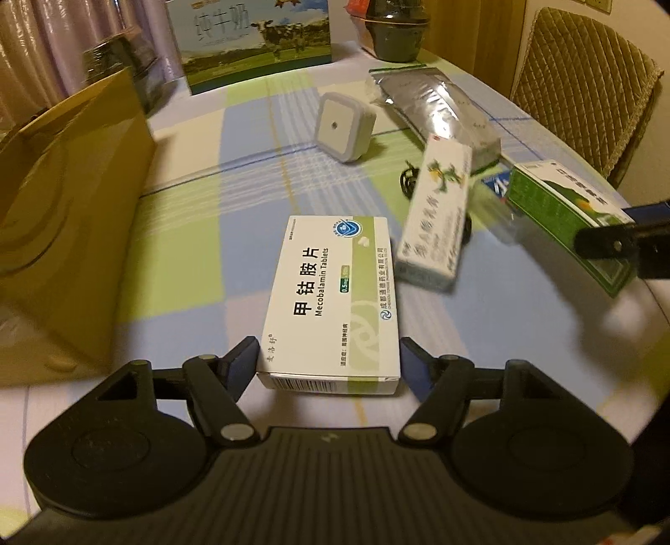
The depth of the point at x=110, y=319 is 0.20 m.
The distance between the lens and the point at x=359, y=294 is 0.16 m.
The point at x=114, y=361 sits 0.19 m from the camera.
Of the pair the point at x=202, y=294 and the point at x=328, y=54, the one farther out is the point at x=328, y=54.
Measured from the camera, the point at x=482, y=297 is 0.20 m away.
